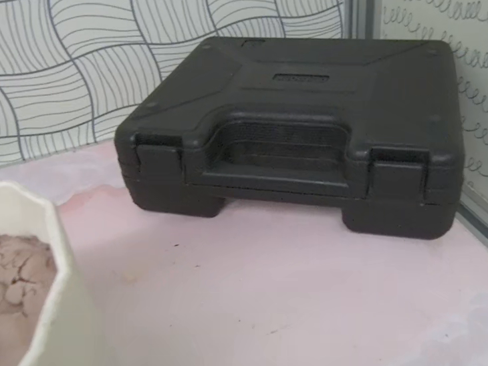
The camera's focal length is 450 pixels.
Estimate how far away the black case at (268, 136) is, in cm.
29.1
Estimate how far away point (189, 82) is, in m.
0.355
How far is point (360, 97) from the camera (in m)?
0.318
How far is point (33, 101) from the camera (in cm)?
41.8
